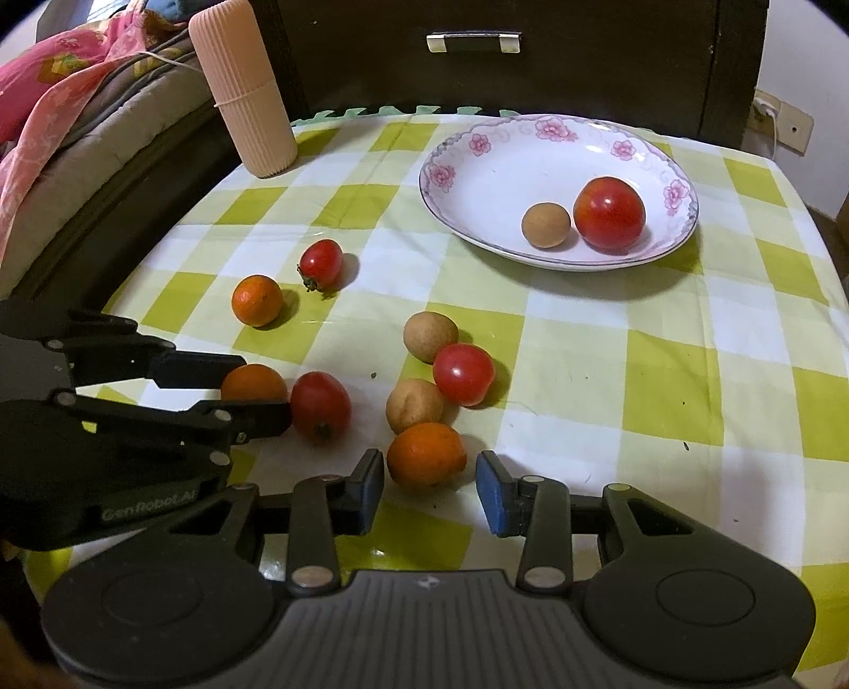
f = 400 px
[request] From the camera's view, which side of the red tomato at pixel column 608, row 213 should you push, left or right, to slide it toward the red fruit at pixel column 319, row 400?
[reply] Right
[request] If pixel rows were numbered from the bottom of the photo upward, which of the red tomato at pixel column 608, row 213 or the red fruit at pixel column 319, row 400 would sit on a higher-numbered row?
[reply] The red tomato
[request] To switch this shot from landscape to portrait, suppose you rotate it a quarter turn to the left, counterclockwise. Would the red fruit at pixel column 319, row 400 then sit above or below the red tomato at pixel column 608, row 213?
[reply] Below
